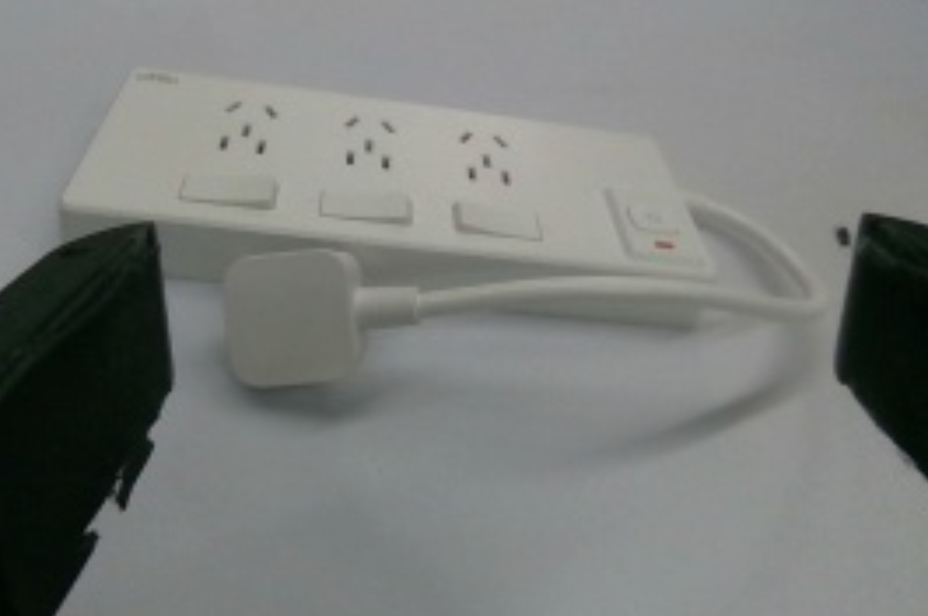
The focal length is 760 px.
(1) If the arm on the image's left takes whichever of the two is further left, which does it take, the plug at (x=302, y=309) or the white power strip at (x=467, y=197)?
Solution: The plug
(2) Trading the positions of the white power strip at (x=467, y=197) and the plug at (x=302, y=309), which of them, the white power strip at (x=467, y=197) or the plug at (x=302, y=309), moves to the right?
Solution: The plug
